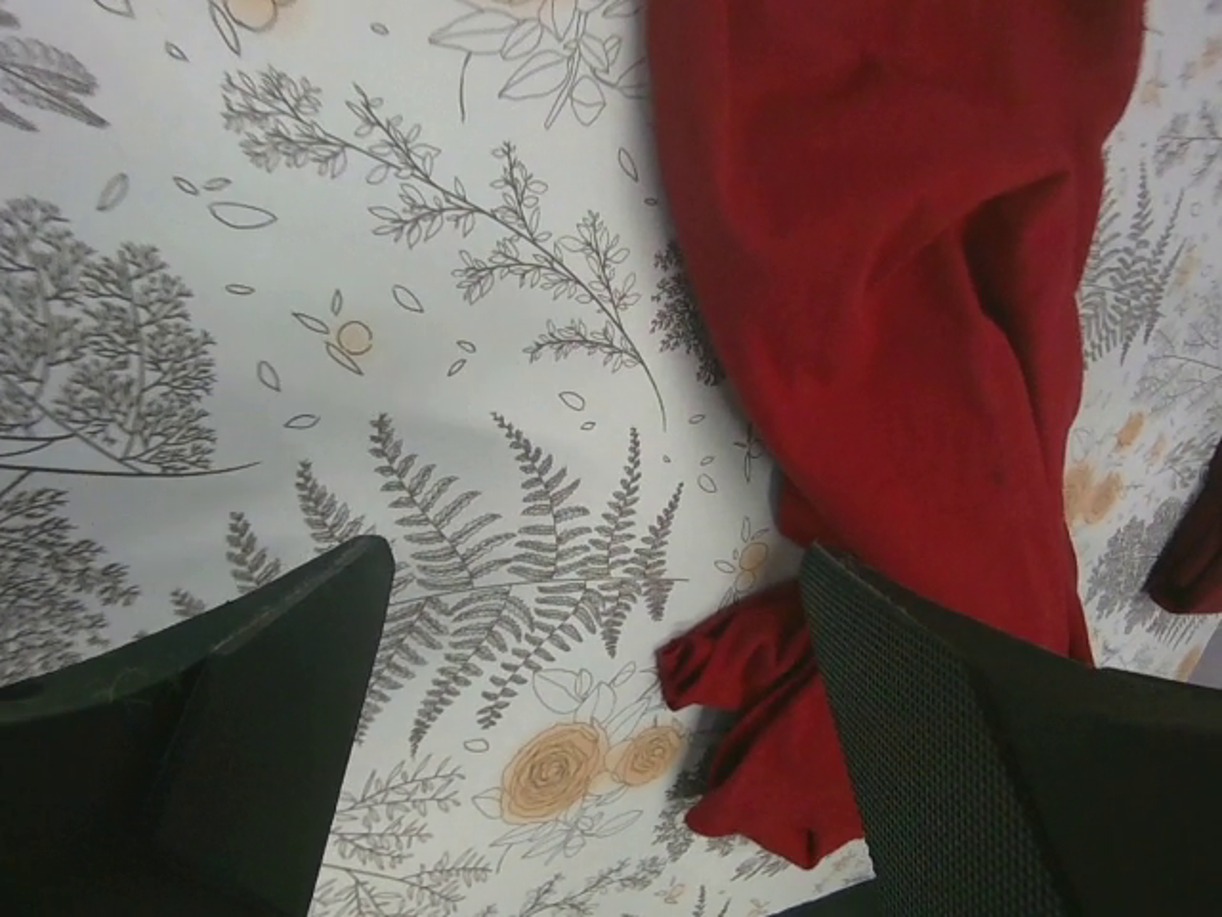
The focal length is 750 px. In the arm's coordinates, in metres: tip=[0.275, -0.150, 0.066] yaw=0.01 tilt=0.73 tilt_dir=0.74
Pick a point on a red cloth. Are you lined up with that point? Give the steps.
Red cloth: at (884, 163)
Spot straight below the gripper: (480, 469)
Error right in the image ≈ 0.098 m
Error up in the image ≈ 0.071 m
Image right, in the arm's axes = (cos(yaw), sin(yaw)) = (cos(0.01), sin(0.01)) = (1.000, 0.010)
Image up, in the arm's axes = (-sin(yaw), cos(yaw)) = (-0.010, 1.000)
Move = error right × image right + error up × image up = 0.098 × (1.000, 0.010) + 0.071 × (-0.010, 1.000) = (0.097, 0.072) m
New position = tip + move = (0.275, -0.150) + (0.097, 0.072) = (0.372, -0.078) m
Distance to move = √(0.097² + 0.072²) = 0.121 m
Lined up (within 0.02 m)? 0.121 ≥ 0.02, so no
